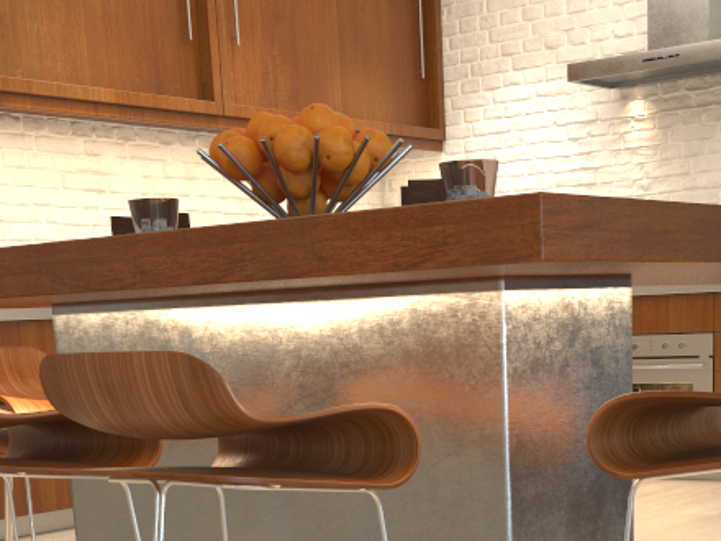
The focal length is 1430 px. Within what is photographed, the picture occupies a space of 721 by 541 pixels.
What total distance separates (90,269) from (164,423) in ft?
1.06

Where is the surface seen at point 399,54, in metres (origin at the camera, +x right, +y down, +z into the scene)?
(0.21, -1.08, 8.06)

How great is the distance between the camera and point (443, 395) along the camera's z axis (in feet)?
7.20

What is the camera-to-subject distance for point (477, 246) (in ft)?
5.44

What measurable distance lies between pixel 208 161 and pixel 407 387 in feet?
1.83

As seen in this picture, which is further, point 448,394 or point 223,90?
point 223,90

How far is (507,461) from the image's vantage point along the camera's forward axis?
2117mm

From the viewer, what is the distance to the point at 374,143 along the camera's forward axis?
8.39 feet

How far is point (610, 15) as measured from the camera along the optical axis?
7564 millimetres

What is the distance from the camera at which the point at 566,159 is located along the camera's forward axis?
772cm

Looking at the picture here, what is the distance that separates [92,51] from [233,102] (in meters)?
0.78

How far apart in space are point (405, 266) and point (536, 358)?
1.72ft

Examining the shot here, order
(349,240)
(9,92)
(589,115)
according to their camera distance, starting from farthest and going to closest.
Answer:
1. (589,115)
2. (9,92)
3. (349,240)

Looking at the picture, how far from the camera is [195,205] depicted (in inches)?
291

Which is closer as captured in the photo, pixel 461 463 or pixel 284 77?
pixel 461 463

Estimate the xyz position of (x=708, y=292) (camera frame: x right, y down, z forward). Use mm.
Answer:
(1550, 89, 6521)

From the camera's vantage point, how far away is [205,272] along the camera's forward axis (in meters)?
1.94

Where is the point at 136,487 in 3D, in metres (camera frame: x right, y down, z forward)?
(-0.41, 0.39, 2.65)

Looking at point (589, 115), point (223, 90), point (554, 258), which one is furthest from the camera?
point (589, 115)

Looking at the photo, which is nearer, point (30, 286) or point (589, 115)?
point (30, 286)

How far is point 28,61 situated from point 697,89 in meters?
3.11

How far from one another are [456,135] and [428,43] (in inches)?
19.2

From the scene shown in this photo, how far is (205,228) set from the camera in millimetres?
1936
